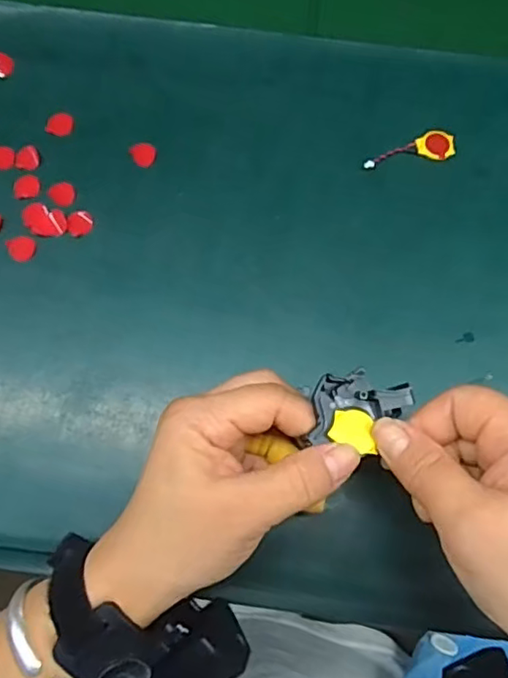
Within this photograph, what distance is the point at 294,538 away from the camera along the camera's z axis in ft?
1.060

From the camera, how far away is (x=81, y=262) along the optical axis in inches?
14.17

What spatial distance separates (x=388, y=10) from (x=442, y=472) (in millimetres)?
353

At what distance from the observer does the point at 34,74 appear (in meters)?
0.385

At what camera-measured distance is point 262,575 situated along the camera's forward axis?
31.5 centimetres

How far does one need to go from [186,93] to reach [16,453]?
0.821 feet

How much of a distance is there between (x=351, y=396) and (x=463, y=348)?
4.40 inches

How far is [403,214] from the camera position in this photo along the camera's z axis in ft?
1.207

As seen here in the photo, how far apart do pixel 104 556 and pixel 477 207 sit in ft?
0.970

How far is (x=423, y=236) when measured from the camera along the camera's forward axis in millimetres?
364

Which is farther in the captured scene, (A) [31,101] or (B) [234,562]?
(A) [31,101]

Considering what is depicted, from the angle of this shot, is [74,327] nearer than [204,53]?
Yes

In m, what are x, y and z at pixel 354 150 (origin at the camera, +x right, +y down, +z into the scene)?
(0.065, -0.121, 0.374)

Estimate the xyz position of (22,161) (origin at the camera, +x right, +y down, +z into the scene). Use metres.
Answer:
(-0.149, -0.114, 0.369)

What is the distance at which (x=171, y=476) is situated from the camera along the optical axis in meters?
0.249

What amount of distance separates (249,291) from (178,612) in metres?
0.179

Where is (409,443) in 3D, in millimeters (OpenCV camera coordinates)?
(67, 45, 255)

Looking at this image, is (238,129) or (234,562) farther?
(238,129)

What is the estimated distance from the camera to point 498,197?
372 mm

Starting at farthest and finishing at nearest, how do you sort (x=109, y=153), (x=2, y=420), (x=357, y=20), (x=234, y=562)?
1. (x=357, y=20)
2. (x=109, y=153)
3. (x=2, y=420)
4. (x=234, y=562)

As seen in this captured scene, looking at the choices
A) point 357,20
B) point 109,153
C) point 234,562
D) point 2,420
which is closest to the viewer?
point 234,562

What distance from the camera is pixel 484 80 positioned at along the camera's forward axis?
39.3 centimetres

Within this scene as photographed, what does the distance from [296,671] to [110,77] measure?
0.404 meters
